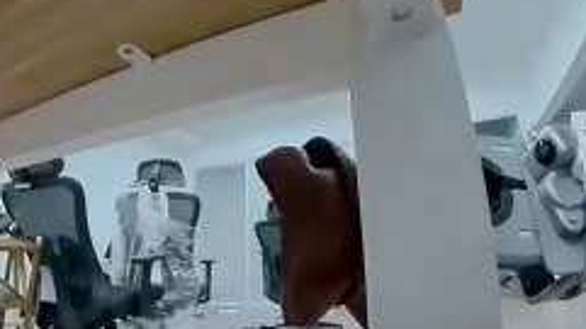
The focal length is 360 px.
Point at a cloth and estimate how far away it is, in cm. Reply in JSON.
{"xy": [312, 227], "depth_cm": 19.3}
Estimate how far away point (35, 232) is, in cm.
135.6
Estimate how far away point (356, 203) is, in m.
0.199
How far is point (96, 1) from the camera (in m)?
0.188
